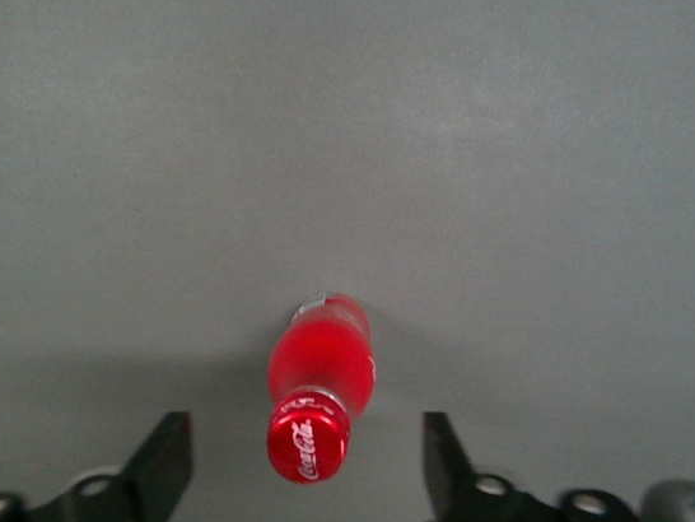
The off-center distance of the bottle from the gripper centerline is 0.5 cm to the right.
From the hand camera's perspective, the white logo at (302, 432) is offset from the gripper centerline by 0.9 cm down.
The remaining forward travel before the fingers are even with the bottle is 6.6 cm.
